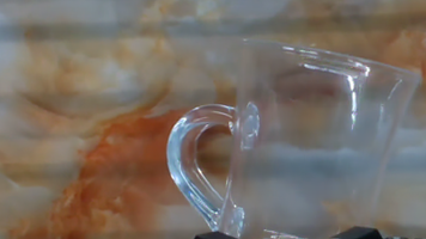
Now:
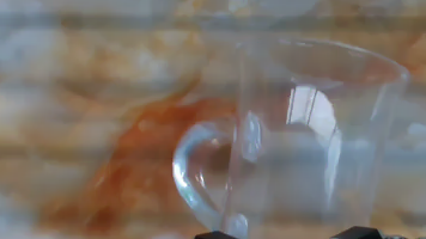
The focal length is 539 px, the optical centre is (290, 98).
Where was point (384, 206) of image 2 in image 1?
[369, 216]
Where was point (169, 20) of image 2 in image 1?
[135, 28]
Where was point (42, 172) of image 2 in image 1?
[7, 192]
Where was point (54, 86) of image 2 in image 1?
[18, 101]
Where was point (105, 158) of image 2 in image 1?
[72, 175]
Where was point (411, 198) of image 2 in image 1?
[397, 208]
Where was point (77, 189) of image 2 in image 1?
[43, 209]
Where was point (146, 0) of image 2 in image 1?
[111, 8]
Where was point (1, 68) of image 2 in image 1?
out of view
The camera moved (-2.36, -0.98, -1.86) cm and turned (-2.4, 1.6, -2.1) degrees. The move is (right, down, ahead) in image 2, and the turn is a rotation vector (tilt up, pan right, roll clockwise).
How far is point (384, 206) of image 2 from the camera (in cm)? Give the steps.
Same point in image 1: (369, 216)
Lens distortion: small
Corrected for the turn = (369, 216) rotated by (2.4, -1.6, 2.1) degrees = (349, 195)
Shift in x = 349 - 384 = -35 px
Pixels from centre = 349 - 290 = 59 px
Depth = (focal length × move right - pixels from centre × move ahead) / shift = (539 × (-2.36) - 59 × (-1.86)) / (-35) = (-1272.04 - (-109.74)) / (-35) = -1162.3 / (-35) = 33.2 cm
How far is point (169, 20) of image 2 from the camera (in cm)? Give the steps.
Same point in image 1: (135, 28)
Lens distortion: small
Corrected for the turn = (135, 28) rotated by (2.4, -1.6, 2.1) degrees = (121, -2)
Shift in x = 121 - 169 = -48 px
Pixels from centre = 121 - 290 = -169 px
Depth = (focal length × move right - pixels from centre × move ahead) / shift = (539 × (-2.36) - (-169) × (-1.86)) / (-48) = (-1272.04 - 314.34) / (-48) = -1586.38 / (-48) = 33.0 cm
